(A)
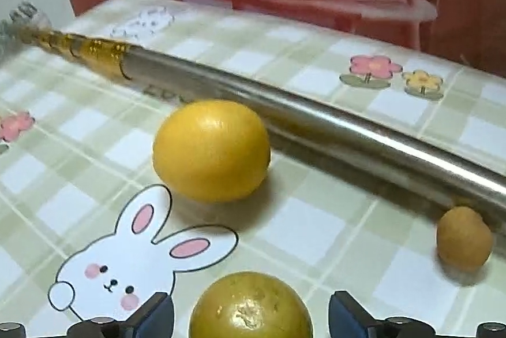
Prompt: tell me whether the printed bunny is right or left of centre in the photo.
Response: Left.

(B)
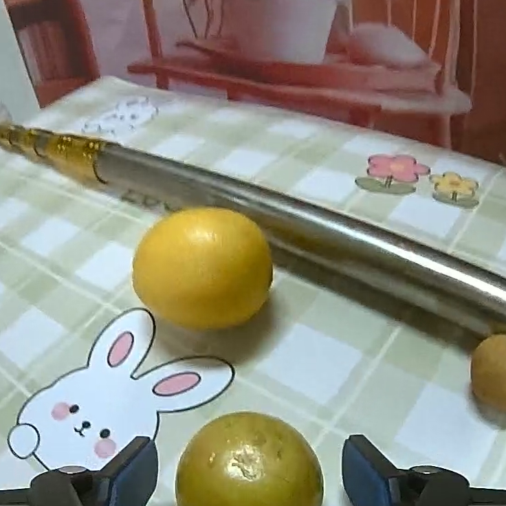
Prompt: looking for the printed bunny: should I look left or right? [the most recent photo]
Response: Left.

